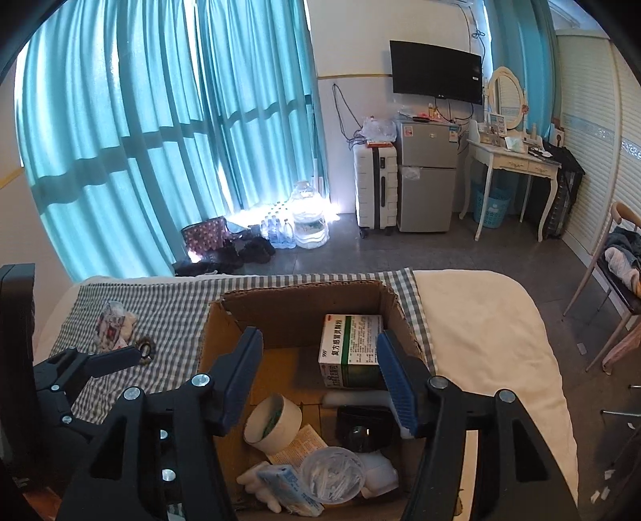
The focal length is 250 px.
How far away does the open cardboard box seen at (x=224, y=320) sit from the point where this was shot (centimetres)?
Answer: 29.6
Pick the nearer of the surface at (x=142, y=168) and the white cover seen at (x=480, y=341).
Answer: white cover seen at (x=480, y=341)
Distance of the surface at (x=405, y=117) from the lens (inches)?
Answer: 52.2
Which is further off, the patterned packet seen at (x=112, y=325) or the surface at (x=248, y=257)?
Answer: surface at (x=248, y=257)
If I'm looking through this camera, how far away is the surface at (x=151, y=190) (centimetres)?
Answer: 115.4
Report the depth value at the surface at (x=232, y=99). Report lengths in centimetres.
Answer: 156.3
